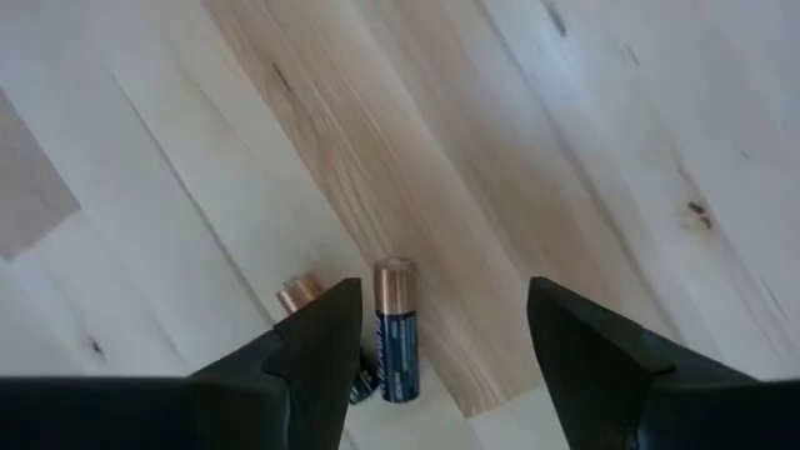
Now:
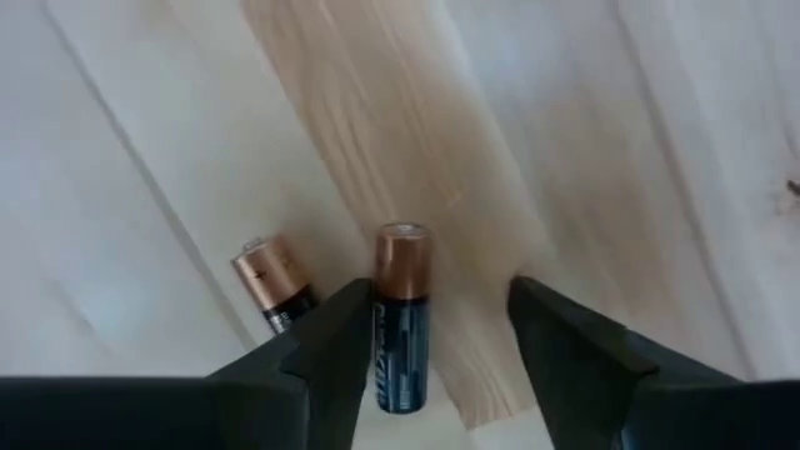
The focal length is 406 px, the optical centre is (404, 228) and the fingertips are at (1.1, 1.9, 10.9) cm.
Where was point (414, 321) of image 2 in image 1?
[403, 331]
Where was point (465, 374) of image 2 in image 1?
[457, 370]
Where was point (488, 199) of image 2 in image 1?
[458, 235]
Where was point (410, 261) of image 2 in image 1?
[399, 286]
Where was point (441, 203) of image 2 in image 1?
[424, 240]
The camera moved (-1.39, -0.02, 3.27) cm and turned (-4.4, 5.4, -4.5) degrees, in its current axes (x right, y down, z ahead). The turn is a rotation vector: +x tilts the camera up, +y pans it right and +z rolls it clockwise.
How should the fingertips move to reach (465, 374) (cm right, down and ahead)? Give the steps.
In image 1: (457, 370)
Lens distortion: small
With the camera's turn undone = (457, 370) rotated by (4.4, -5.4, 4.5) degrees = (408, 337)
Parallax in x = 408 - 465 = -57 px
Pixels from centre = 408 - 404 = 4 px
Depth = (focal length * move right - pixels from centre * move ahead) / parallax = (406 * (-1.39) - 4 * 3.27) / (-57) = (-564.34 - 13.08) / (-57) = -577.42 / (-57) = 10.1 cm
Right of the camera = (x - centre x) * depth / focal length = (465 - 404) * 10.1 / 406 = 1.5 cm
Down from the camera = (y - centre y) * depth / focal length = (374 - 228) * 10.1 / 406 = 3.6 cm
Offset = (right, down, depth) - fingertips = (1.5, 3.6, 10.1) - (1.1, 1.9, 10.9) = (0.4, 1.7, -0.8) cm
If I closed now, would that point be between the fingertips? maybe
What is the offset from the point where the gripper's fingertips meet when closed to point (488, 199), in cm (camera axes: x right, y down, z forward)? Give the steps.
In image 1: (458, 235)
Lens distortion: small
With the camera's turn undone = (458, 235) rotated by (4.4, -5.4, 4.5) degrees = (420, 207)
Parallax in x = 420 - 488 = -68 px
Pixels from centre = 420 - 404 = 16 px
Depth = (focal length * move right - pixels from centre * move ahead) / parallax = (406 * (-1.39) - 16 * 3.27) / (-68) = (-564.34 - 52.32) / (-68) = -616.66 / (-68) = 9.1 cm
Right of the camera = (x - centre x) * depth / focal length = (488 - 404) * 9.1 / 406 = 1.9 cm
Down from the camera = (y - centre y) * depth / focal length = (199 - 228) * 9.1 / 406 = -0.6 cm
Offset = (right, down, depth) - fingertips = (1.9, -0.6, 9.1) - (1.1, 1.9, 10.9) = (0.8, -2.5, -1.8) cm
If I closed now, would that point be between the fingertips? no
